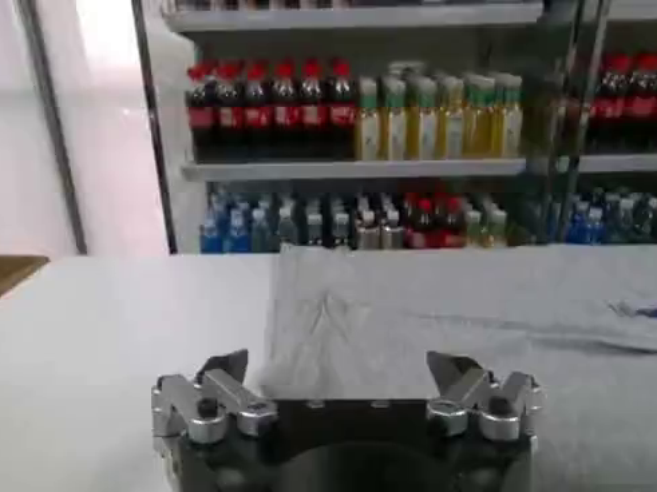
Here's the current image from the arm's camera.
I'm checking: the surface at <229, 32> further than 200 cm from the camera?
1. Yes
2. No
2

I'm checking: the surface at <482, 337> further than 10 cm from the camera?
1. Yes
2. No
1

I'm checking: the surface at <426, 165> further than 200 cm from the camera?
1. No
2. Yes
1

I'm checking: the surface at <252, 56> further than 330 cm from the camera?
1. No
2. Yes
1

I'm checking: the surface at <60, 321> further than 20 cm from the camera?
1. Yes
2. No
1

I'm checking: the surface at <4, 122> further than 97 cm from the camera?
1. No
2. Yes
2

